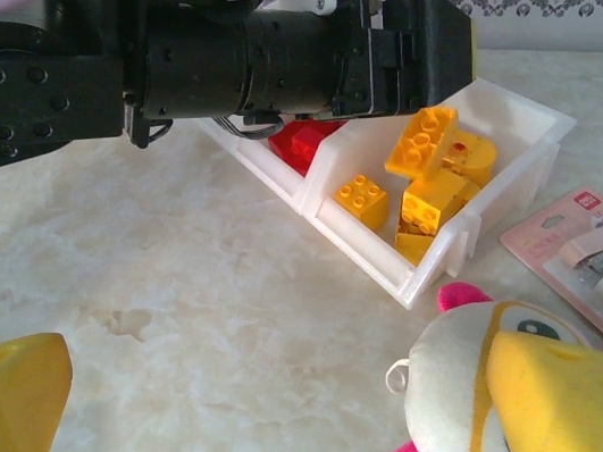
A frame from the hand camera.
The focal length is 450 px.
1. Looking at the image, is the yellow-orange bricks situated on the gripper's left or right?
right
2. How far should the end effector advance along its axis to be level with the pink packet? A rough figure will do.
204 mm
3. how far left-right is the pink packet relative to the hand
A rough figure will do.
223 mm right
